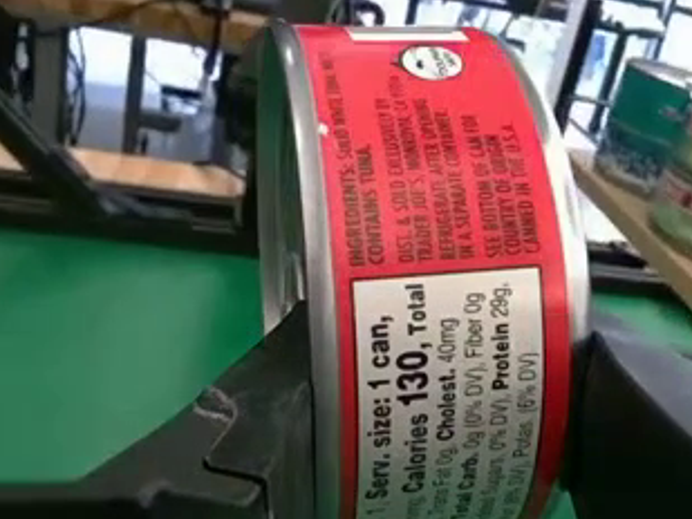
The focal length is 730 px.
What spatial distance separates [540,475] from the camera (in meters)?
0.09

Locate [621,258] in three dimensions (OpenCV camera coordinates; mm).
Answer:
(243, -1, 631)

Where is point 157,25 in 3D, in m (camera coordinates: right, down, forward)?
(-0.380, -0.476, 1.475)

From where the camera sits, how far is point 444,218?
0.09 metres

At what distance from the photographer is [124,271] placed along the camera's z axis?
0.52 m

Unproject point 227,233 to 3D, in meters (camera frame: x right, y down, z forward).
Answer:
(-0.090, -0.020, 0.566)

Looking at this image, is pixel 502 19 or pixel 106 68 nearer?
pixel 106 68

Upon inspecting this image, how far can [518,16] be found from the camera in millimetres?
4170

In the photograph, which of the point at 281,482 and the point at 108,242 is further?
the point at 108,242

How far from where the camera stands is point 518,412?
3.43 inches

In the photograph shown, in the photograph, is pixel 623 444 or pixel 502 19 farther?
pixel 502 19

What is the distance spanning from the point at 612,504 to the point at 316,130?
0.05 metres

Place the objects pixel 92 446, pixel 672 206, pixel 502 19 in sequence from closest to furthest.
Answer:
pixel 672 206
pixel 92 446
pixel 502 19

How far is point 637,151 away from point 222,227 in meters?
0.31

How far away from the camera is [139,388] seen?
411mm

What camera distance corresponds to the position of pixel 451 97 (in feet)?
0.29

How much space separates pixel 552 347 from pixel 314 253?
30 millimetres

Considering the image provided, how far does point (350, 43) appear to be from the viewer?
0.307 feet

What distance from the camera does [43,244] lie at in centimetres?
53.6

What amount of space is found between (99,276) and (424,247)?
45.8 cm

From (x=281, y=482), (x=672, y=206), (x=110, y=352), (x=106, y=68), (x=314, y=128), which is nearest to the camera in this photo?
(x=281, y=482)

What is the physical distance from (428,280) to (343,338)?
12 millimetres

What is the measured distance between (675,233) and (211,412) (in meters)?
0.31
